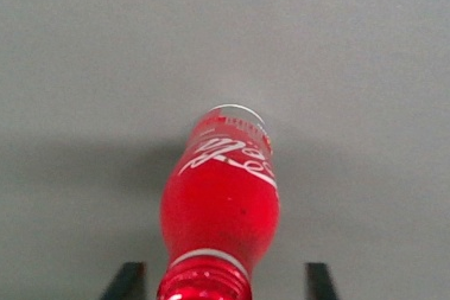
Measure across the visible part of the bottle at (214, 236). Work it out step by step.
Real size ≈ 3.7 cm
Edges: (162, 233), (271, 240)
Size in the image = sqrt((271 - 162)^2 + (240 - 233)^2) = 109 px
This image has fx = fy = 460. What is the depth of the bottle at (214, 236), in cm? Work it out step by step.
Distance = focal length * real size / size in the image = 460 * 3.7 / 109 = 15.6 cm
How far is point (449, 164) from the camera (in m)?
0.308
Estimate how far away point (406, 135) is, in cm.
30.3
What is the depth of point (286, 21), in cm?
28.4
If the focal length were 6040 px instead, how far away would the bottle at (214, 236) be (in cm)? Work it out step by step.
Distance = focal length * real size / size in the image = 6040 * 3.7 / 109 = 205.0 cm
